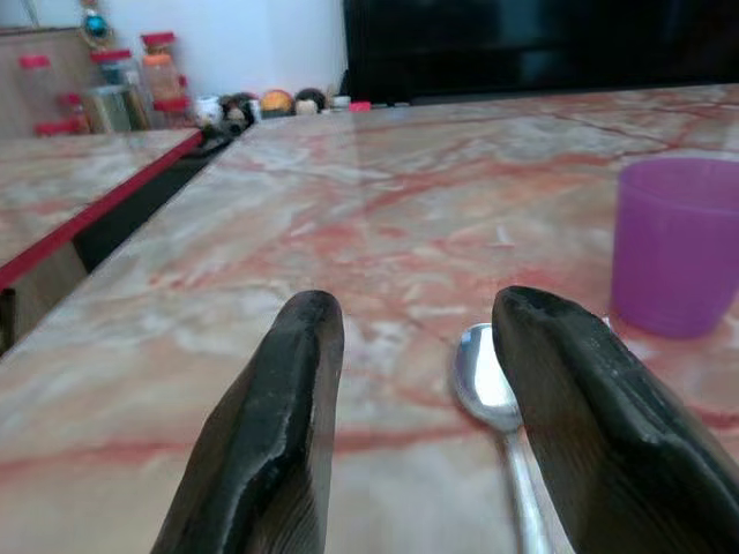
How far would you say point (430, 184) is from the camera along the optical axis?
0.495 m

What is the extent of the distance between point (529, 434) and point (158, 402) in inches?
8.83

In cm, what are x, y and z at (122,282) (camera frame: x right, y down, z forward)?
(-19.5, 0.8, 37.2)

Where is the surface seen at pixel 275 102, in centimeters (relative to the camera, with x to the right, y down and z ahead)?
(-27.5, -50.3, 138.9)

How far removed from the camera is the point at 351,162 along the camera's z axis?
0.584 metres

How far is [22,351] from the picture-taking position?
307 millimetres

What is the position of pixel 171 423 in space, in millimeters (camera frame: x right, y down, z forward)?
(-101, 78, 241)

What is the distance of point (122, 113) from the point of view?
123.9 centimetres

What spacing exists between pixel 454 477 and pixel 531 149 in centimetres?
46.3

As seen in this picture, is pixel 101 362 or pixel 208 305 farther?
pixel 208 305

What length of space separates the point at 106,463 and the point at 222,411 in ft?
0.665

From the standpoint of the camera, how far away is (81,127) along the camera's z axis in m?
1.272

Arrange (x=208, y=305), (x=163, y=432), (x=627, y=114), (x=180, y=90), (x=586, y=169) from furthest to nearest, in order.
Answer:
(x=180, y=90), (x=627, y=114), (x=586, y=169), (x=208, y=305), (x=163, y=432)

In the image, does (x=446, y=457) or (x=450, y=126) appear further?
(x=450, y=126)

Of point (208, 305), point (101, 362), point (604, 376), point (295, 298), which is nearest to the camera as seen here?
point (604, 376)

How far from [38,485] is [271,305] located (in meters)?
0.156

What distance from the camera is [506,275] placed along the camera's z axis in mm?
329

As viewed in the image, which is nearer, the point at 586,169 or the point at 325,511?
the point at 325,511

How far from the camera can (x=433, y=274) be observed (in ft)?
1.112

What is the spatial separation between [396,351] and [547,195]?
0.258 m

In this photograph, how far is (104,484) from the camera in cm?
21.4

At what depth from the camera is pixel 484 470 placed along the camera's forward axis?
0.659 ft

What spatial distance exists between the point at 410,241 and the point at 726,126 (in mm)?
485
